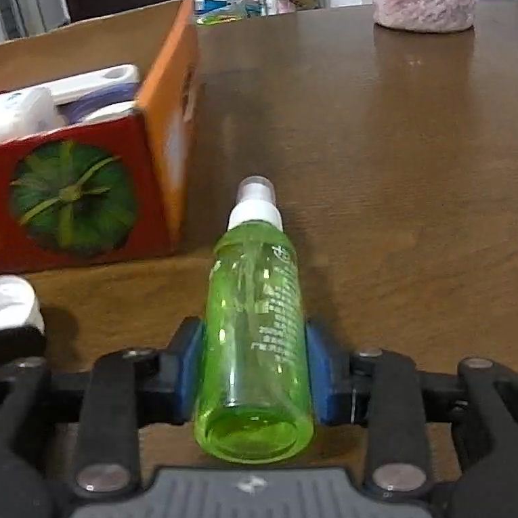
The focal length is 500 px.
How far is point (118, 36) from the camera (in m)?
0.364
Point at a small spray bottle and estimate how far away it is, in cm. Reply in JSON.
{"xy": [254, 408], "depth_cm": 10.5}
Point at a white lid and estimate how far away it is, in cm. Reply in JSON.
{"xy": [2, 301], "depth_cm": 18.4}
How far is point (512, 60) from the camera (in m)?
0.365
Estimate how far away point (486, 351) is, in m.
0.154
